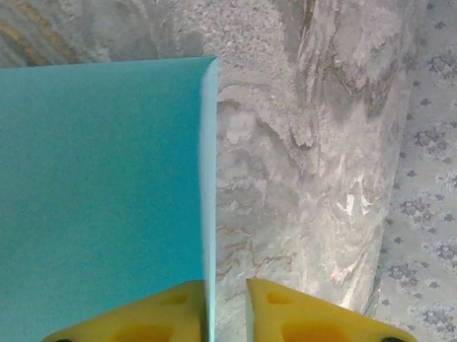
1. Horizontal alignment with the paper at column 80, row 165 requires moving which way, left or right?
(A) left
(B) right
A
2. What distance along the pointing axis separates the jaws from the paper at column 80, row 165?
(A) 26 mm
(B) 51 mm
A
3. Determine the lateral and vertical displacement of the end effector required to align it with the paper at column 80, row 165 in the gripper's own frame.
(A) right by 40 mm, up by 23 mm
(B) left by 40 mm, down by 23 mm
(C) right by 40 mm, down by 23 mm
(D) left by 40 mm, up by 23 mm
D
